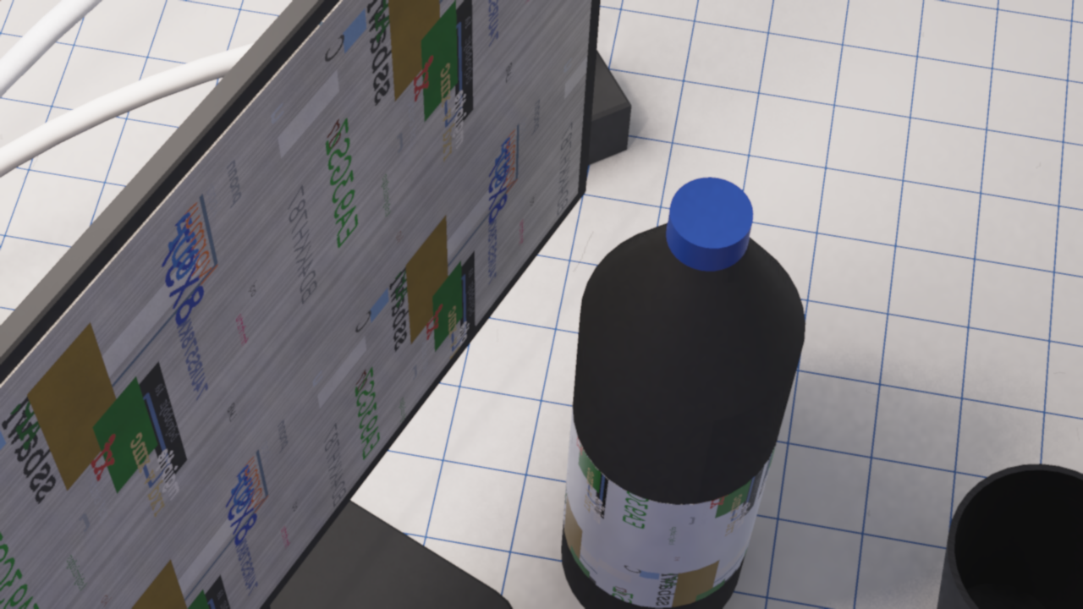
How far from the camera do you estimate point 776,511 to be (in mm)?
1028

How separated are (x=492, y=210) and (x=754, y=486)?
6.30 inches

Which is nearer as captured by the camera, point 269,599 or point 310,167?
point 310,167

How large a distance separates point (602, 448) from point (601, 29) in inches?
15.24

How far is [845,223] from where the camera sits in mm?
1111

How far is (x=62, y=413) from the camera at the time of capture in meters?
0.62

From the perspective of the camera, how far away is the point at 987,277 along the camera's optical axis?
3.599ft

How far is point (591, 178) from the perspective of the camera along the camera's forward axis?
112.2 cm

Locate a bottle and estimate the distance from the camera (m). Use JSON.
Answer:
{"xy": [677, 406], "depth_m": 0.789}

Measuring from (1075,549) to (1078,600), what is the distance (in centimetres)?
2.8

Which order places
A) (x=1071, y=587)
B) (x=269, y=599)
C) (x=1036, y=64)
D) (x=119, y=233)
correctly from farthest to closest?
(x=1036, y=64) → (x=1071, y=587) → (x=269, y=599) → (x=119, y=233)

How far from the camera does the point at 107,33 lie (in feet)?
3.81

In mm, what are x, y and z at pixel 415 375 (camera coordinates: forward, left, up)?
(903, 54, -30)

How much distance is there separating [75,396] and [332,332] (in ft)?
0.58

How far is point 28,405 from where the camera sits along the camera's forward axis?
59.5cm

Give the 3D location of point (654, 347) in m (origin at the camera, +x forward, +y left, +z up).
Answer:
(0.779, -0.042, -0.016)

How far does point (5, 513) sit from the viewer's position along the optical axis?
2.025 ft

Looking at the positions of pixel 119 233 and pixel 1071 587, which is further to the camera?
pixel 1071 587
